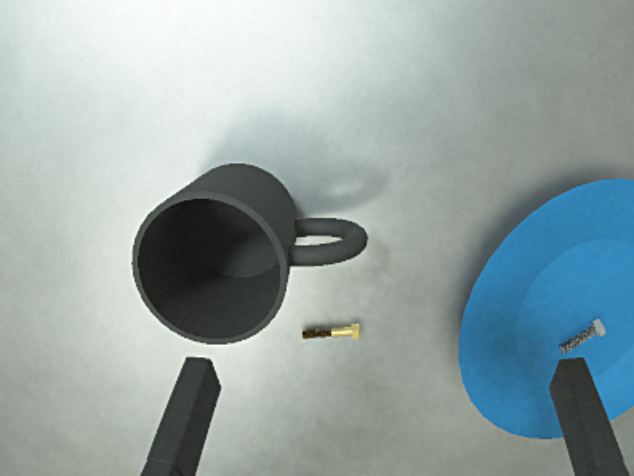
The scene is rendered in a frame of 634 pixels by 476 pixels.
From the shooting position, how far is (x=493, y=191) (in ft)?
0.84

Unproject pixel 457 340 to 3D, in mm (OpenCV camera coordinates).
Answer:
(91, 69, 288)

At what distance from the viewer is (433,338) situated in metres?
0.29

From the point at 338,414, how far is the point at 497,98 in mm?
233

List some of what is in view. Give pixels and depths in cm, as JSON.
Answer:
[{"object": "bolt", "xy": [333, 332], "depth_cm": 27.9}, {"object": "mug", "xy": [229, 254], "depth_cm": 26.8}, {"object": "plate", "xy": [573, 282], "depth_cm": 27.1}]

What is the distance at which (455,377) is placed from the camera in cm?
29.7

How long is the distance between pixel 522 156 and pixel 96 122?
0.842ft

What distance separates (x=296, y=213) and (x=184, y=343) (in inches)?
4.61

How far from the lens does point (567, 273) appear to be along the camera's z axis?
10.57 inches

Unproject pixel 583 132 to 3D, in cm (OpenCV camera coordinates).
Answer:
(16.3, -6.6, 24.4)

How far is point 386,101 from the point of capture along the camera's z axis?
0.800 feet

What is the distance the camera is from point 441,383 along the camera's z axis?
0.981ft

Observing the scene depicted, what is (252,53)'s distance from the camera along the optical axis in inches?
9.35

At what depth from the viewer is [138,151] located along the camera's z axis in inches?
10.04
